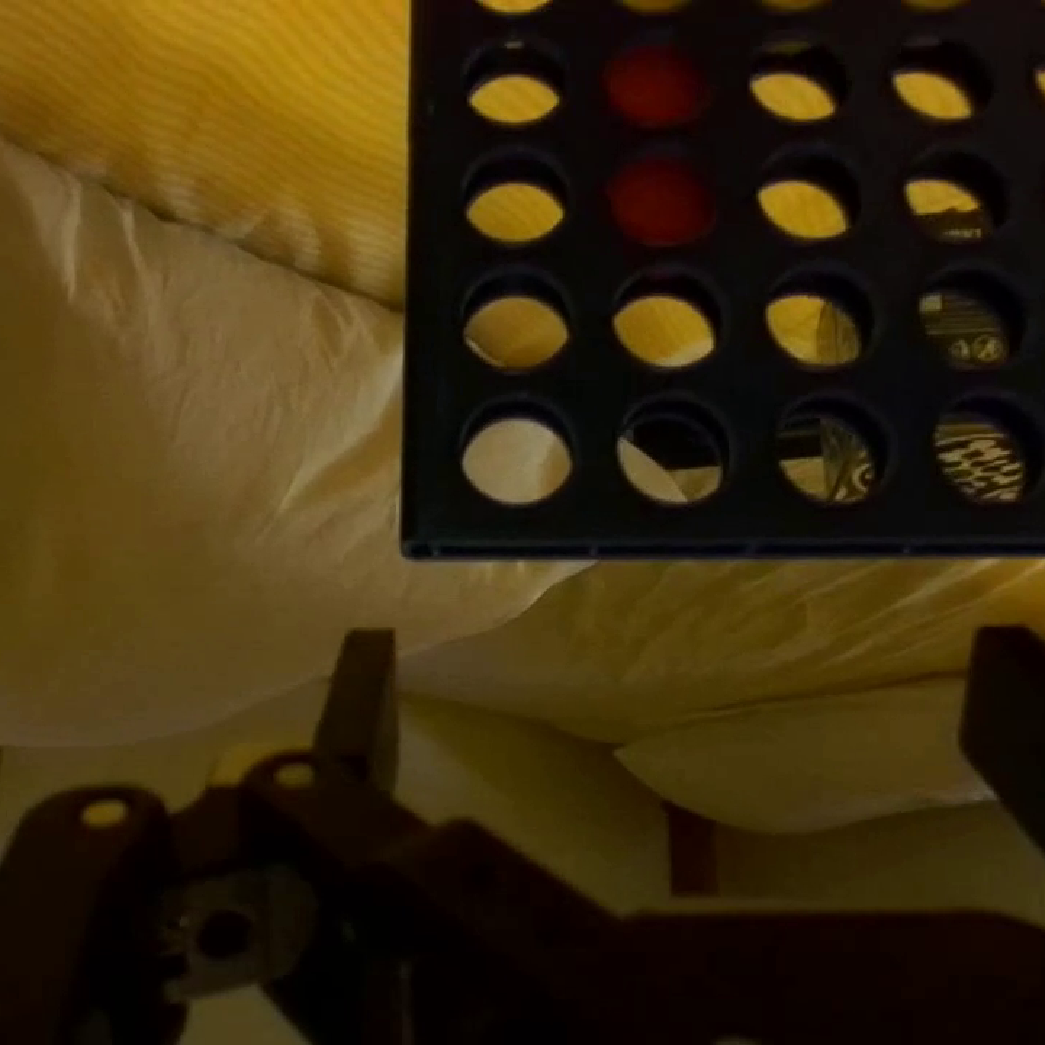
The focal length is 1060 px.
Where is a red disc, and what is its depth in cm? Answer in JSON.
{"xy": [661, 193], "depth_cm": 25.1}
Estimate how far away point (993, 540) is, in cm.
22.5
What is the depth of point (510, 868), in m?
0.093
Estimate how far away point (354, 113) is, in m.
0.449
